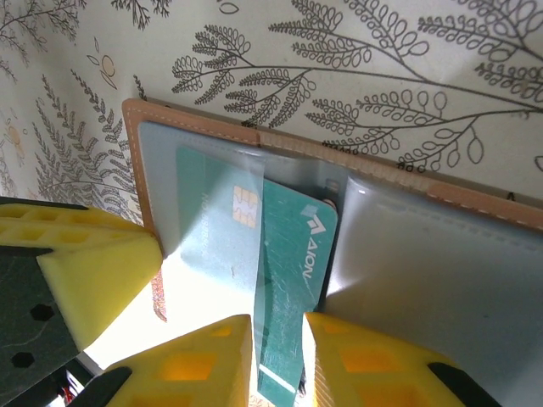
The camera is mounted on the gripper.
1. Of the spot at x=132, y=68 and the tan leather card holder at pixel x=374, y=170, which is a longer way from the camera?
The spot at x=132, y=68
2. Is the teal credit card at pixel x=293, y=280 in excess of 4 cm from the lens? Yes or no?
Yes
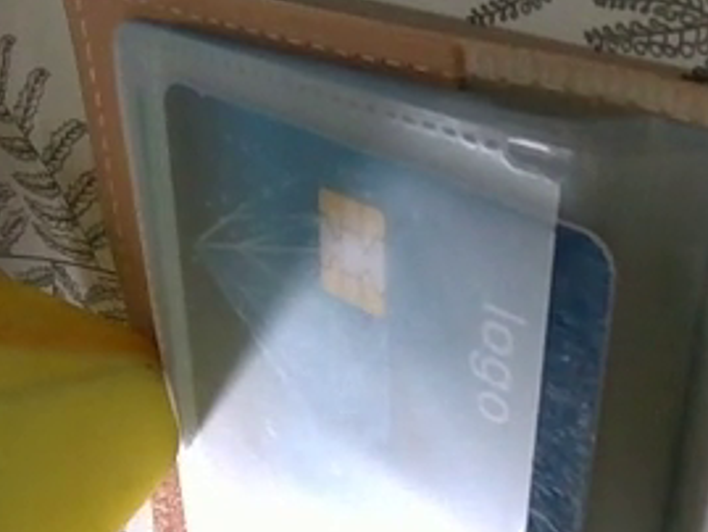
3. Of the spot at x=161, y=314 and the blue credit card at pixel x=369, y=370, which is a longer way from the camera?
The spot at x=161, y=314
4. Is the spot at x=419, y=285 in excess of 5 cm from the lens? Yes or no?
Yes
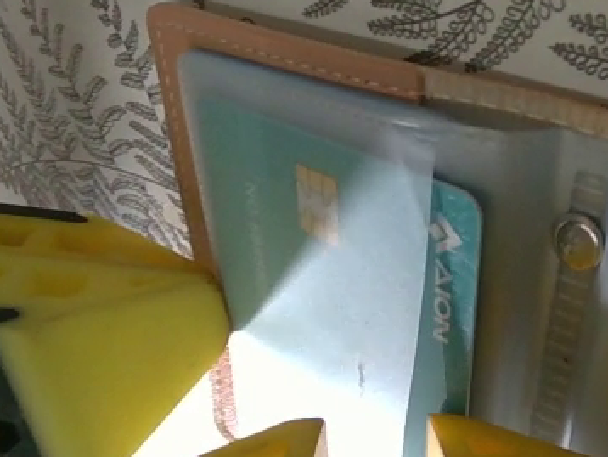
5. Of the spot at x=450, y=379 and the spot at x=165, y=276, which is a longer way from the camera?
The spot at x=165, y=276
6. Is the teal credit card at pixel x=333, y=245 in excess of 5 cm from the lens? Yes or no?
Yes
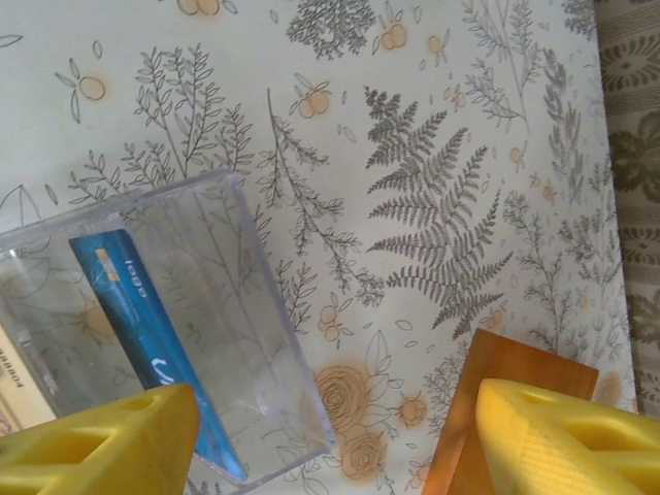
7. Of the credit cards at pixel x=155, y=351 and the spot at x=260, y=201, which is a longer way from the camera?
The spot at x=260, y=201
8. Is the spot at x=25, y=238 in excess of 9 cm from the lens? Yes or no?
Yes
